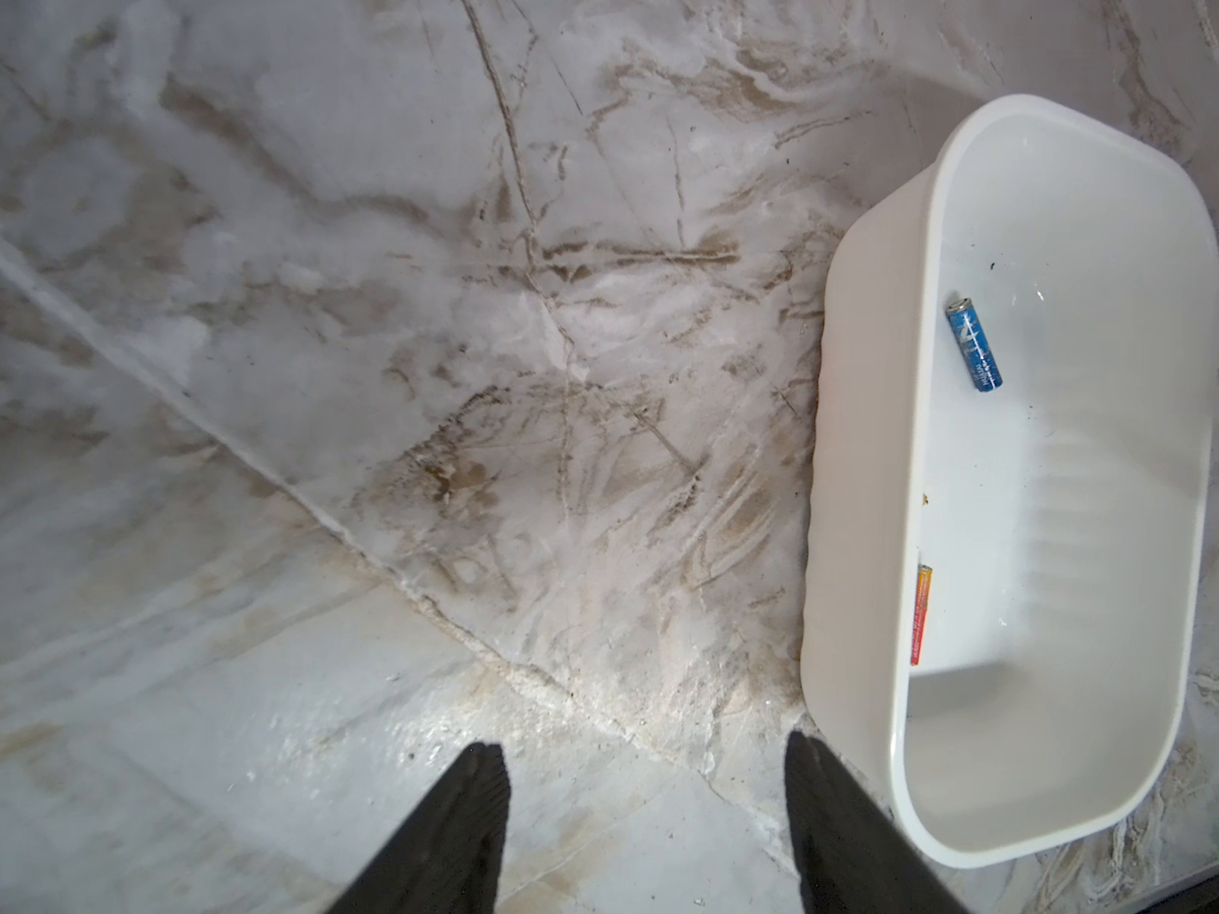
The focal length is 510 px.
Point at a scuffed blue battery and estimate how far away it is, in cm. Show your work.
Location: (963, 318)
Endpoints: (956, 302), (991, 389)
Span in the image = sqrt((991 - 956)^2 + (389 - 302)^2) = 94 px
True span: about 4.3 cm
Distance = focal length * true span / span in the image = 510 * 4.3 / 94 = 23.3 cm
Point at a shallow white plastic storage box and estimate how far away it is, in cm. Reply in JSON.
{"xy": [1034, 487], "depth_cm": 26.3}
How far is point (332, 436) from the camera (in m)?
0.160
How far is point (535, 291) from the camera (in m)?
0.180
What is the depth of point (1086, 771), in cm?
22.5
